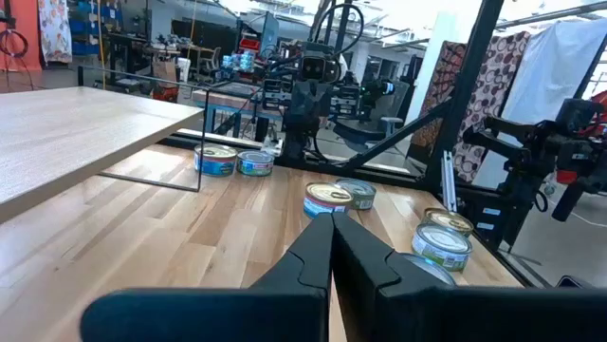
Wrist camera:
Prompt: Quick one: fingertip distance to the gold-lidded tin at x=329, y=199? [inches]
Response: 17.1 in.

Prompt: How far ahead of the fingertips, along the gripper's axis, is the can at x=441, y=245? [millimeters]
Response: 293 mm.

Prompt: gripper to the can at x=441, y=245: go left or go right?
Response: Right.

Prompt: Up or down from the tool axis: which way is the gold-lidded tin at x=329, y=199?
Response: Down.

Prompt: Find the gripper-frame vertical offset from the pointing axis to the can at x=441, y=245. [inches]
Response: Down 7.8 in.

